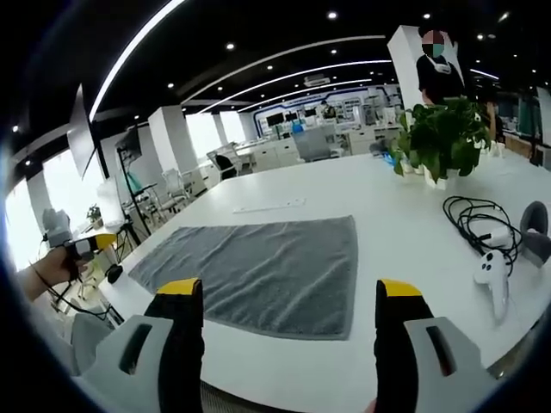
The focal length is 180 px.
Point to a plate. Plate not visible
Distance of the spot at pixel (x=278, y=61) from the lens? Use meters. Around 3.6 meters
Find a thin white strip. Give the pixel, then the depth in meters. (x=269, y=206), 0.7 meters
